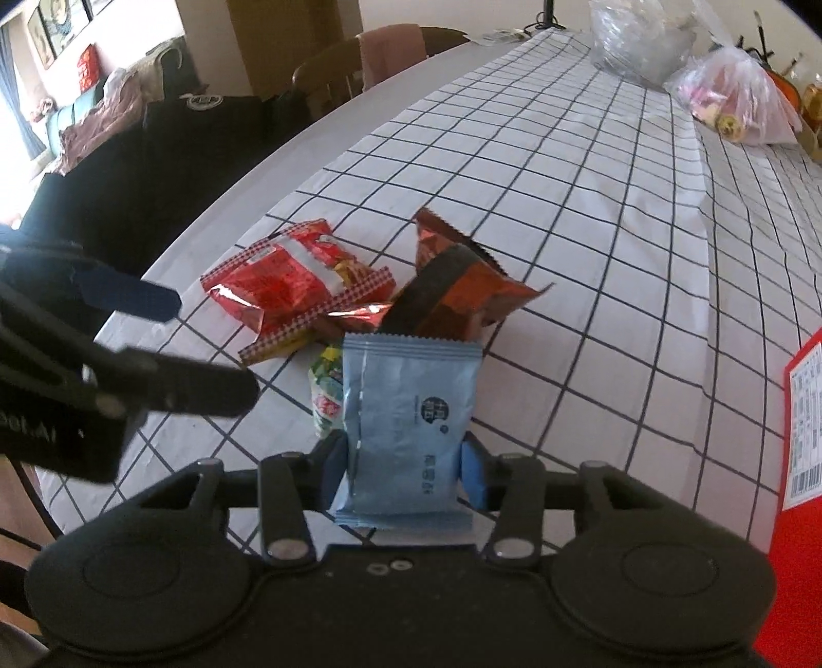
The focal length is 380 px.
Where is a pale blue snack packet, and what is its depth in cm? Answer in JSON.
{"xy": [409, 390], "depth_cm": 13.6}
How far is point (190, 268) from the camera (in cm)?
27.7
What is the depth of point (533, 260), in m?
0.239
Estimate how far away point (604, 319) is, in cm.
20.8
